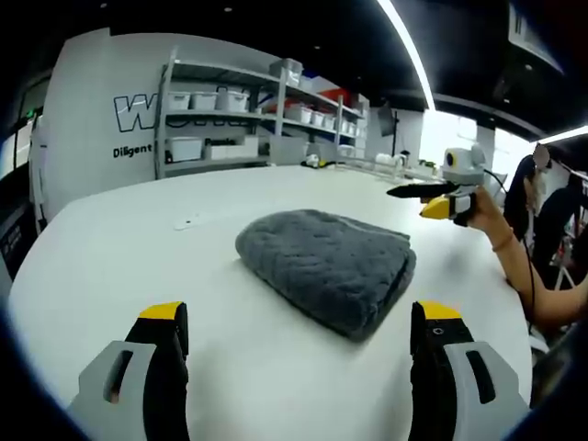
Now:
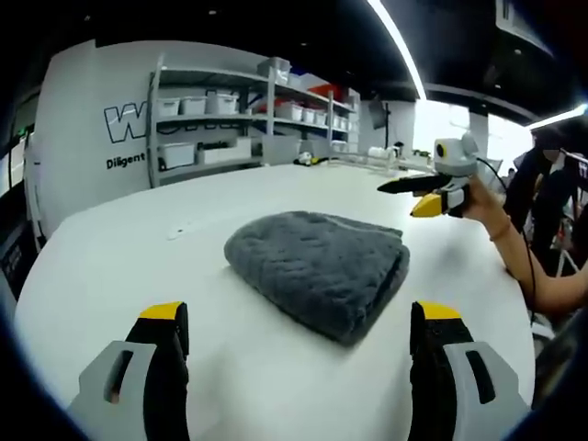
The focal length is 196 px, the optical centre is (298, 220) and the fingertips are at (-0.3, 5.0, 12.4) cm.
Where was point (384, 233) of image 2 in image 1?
[394, 236]
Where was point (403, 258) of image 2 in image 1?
[410, 262]
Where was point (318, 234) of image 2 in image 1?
[330, 233]
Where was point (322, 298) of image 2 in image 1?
[337, 292]
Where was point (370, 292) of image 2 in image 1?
[382, 289]
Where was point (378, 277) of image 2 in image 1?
[389, 275]
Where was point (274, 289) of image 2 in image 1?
[287, 283]
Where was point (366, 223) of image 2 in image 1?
[375, 226]
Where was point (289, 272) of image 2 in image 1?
[303, 267]
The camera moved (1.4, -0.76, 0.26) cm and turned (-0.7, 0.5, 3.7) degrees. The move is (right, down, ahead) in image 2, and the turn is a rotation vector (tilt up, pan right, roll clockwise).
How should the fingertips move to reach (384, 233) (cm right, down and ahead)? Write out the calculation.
Match in image 1: (394, 236)
Lens distortion: small
Corrected for the turn = (394, 236) rotated by (0.7, -0.5, -3.7) degrees = (393, 227)
Disparity in x = 393 - 384 = 9 px, too small to triangulate
Depth ≈ 23.9 cm
Right of the camera ≈ 11.3 cm
Down from the camera ≈ 1.8 cm
From the fingertips = (right, down, depth) - fingertips = (11.3, 1.8, 23.9) - (-0.3, 5.0, 12.4) = (11.6, -3.2, 11.5) cm
Is that point where the fingertips would close? no
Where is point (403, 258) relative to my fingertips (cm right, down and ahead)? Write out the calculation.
Match in image 1: (410, 262)
Lens distortion: too large to triangulate
Depth ≈ 22.6 cm
Right of the camera ≈ 13.8 cm
Down from the camera ≈ 5.0 cm
From the fingertips = (right, down, depth) - fingertips = (13.8, 5.0, 22.6) - (-0.3, 5.0, 12.4) = (14.1, 0.0, 10.2) cm
Is that point where the fingertips would close? no
